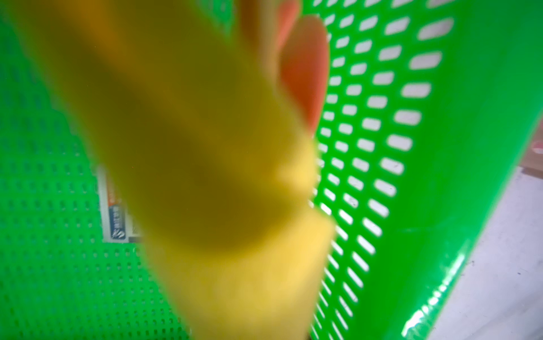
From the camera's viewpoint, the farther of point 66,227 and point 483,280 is point 483,280.
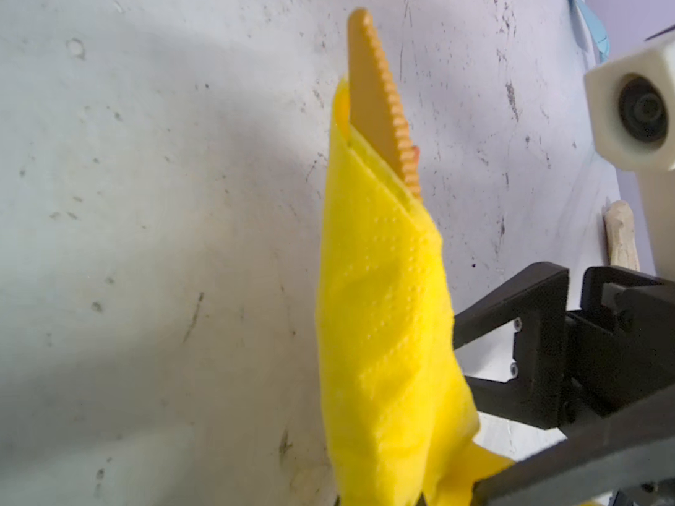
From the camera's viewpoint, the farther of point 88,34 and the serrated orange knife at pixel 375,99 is point 88,34.
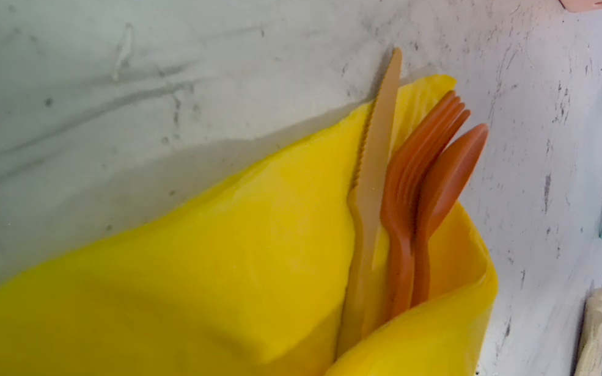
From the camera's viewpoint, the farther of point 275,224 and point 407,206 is point 407,206.
